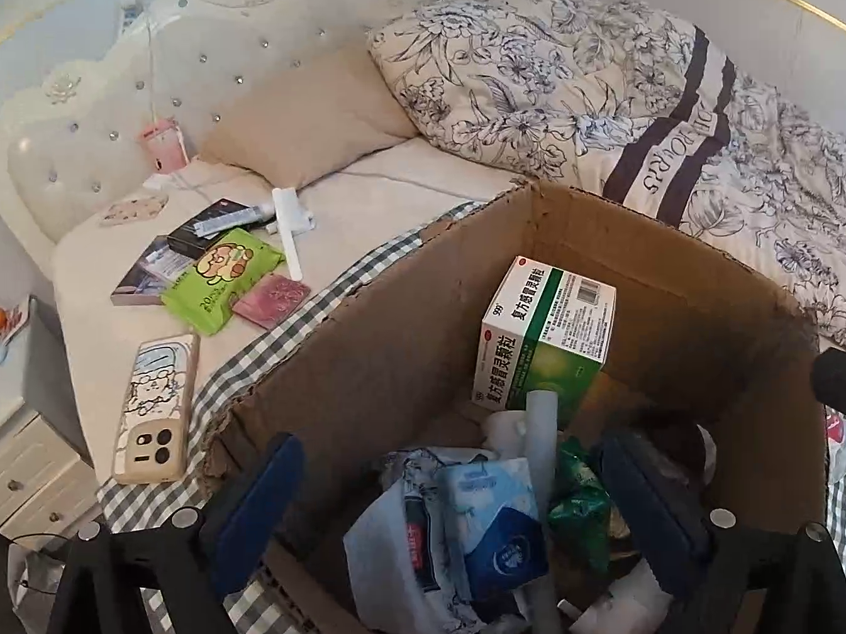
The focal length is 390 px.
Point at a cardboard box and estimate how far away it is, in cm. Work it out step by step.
Location: (549, 320)
Endpoints: (481, 324), (602, 364)
Size in pixels = sqrt((602 - 481)^2 + (364 - 324)^2) = 127 px
True size: about 7.5 cm
Distance = focal length * true size / size in pixels = 390 * 7.5 / 127 = 23.0 cm
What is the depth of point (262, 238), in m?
0.452
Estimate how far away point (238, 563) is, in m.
0.062
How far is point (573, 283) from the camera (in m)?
0.256
